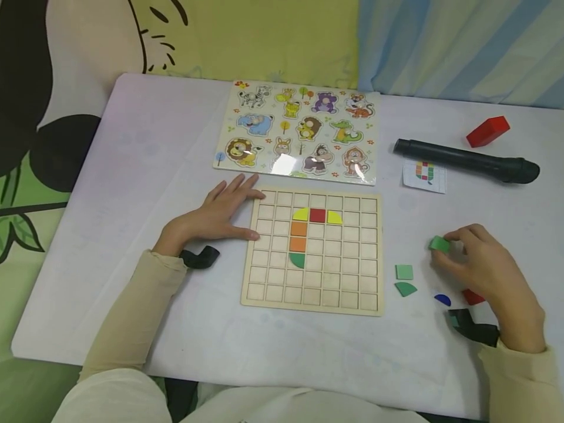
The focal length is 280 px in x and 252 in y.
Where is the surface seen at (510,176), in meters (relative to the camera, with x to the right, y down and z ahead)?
(0.385, -0.066, 0.465)

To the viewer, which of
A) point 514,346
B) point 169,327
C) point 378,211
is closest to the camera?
point 514,346

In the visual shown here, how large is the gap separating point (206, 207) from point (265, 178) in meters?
0.121

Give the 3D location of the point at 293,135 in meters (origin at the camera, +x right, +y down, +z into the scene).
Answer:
(0.021, -0.160, 0.521)

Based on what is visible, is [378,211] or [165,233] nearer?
[165,233]

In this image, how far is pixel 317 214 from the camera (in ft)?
1.541

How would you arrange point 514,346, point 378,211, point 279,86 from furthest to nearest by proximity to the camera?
point 279,86 > point 378,211 > point 514,346

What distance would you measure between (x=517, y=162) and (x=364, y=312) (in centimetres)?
37.3

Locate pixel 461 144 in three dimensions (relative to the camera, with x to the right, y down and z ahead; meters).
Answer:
(0.342, -0.141, 0.525)

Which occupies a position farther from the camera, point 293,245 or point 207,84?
point 207,84

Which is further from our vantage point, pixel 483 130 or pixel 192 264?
pixel 483 130

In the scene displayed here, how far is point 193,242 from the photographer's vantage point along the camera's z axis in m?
0.441

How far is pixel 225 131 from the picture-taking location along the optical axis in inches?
20.65

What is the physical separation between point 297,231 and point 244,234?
0.293ft

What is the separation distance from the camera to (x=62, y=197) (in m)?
0.479

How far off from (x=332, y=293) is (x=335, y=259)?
0.193 ft

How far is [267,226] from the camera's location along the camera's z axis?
46.5 cm

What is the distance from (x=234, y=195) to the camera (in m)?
0.454

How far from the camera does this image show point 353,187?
488 millimetres

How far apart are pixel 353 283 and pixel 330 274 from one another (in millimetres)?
37

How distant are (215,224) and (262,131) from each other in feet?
0.759

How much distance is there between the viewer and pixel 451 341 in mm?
414

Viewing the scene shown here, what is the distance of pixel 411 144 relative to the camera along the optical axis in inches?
19.30
